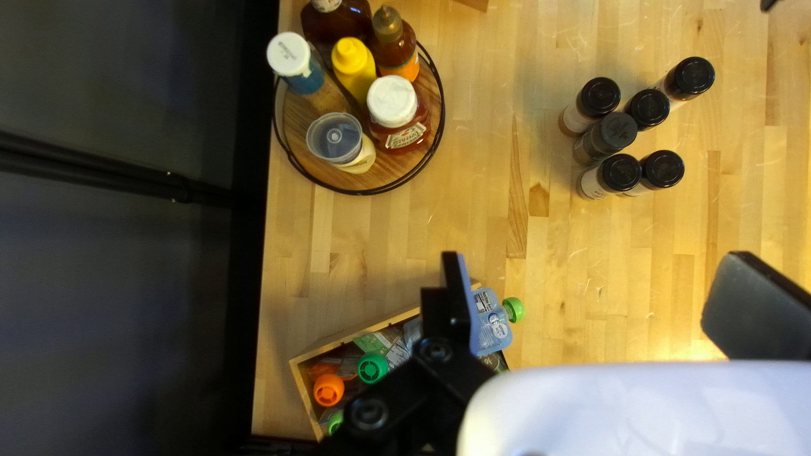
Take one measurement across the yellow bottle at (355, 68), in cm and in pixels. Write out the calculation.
Physical size ≈ 4.7 cm
Edge pixels: (341, 82), (371, 54)
Apparent size = √((371 - 341)² + (82 - 54)²) = 41 px
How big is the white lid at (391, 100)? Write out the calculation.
Physical size ≈ 5.3 cm
Edge pixels: (385, 76), (399, 126)
Apparent size = √((399 - 385)² + (126 - 76)²) = 52 px
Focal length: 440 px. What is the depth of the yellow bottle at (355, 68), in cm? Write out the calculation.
Distance from the camera = focal length · physical size / apparent size = 440 · 4.7 / 41 = 50.4 cm
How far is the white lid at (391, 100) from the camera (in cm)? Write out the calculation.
Distance from the camera = focal length · physical size / apparent size = 440 · 5.3 / 52 = 44.8 cm
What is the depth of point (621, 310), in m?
0.613
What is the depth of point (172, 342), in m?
0.701
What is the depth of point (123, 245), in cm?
59.9
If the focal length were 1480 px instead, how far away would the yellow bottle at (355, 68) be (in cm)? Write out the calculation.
Distance from the camera = focal length · physical size / apparent size = 1480 · 4.7 / 41 = 169.7 cm
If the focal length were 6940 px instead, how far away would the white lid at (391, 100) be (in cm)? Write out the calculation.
Distance from the camera = focal length · physical size / apparent size = 6940 · 5.3 / 52 = 707.3 cm
